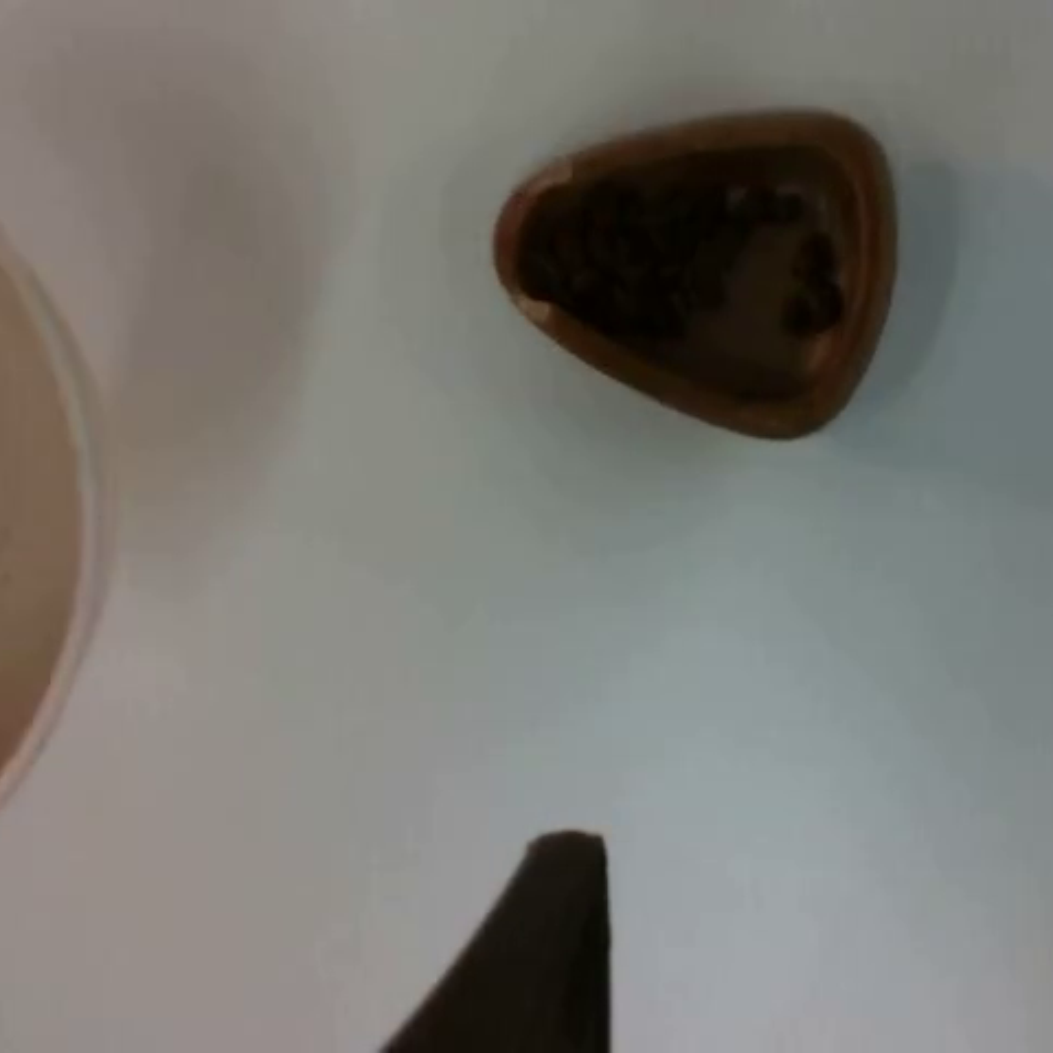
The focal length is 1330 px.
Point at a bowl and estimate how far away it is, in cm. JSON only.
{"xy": [711, 257], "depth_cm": 32.0}
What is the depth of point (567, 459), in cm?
33.4
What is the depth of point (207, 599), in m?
0.35
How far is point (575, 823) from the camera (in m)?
0.34
